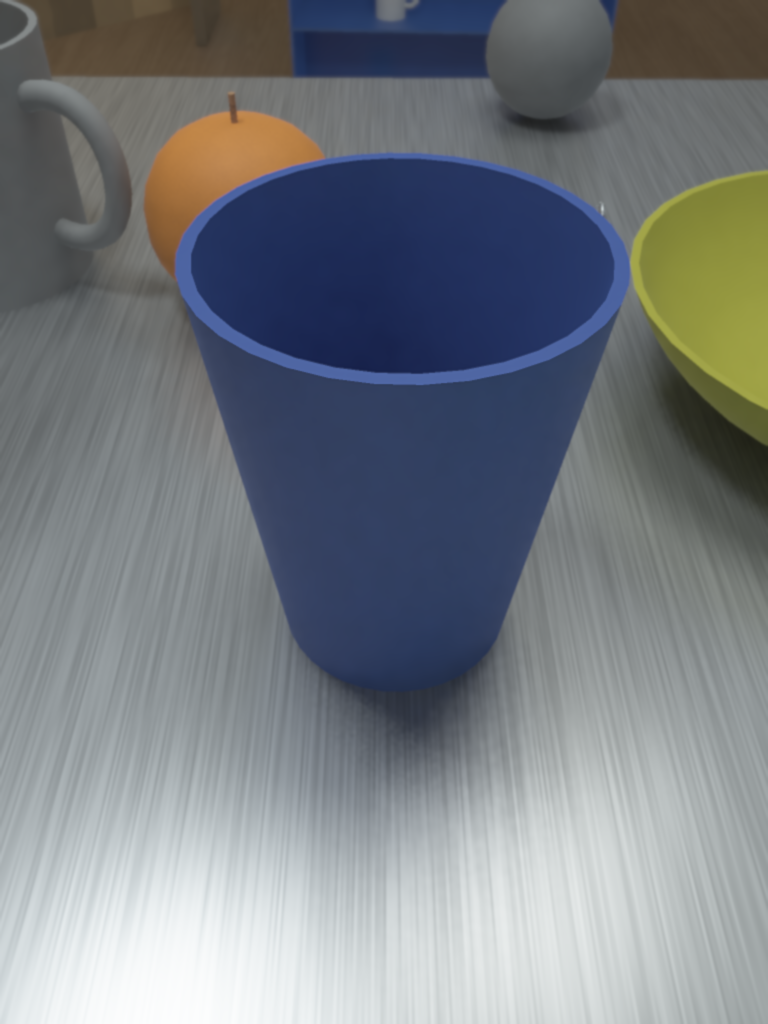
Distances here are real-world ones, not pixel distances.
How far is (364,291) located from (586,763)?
0.130m

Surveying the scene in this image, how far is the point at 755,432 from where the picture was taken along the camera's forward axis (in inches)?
10.54

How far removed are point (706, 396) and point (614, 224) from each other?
0.552 ft

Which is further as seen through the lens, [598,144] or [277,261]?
[598,144]

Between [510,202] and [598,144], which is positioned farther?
[598,144]

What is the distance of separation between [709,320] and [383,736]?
0.212 meters

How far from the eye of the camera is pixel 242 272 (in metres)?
0.203

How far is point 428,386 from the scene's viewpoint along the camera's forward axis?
0.485ft

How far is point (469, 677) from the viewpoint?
23.8cm

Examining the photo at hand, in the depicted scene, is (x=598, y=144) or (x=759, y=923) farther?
(x=598, y=144)

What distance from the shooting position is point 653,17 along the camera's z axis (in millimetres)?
2914

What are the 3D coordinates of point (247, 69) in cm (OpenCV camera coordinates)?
(-39.1, -126.8, 256.7)

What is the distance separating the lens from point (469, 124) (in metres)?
0.495

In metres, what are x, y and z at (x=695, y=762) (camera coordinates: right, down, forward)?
(0.077, 0.062, 0.221)

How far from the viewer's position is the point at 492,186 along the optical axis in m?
0.206

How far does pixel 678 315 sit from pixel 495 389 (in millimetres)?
203

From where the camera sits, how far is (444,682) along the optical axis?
23.7 cm
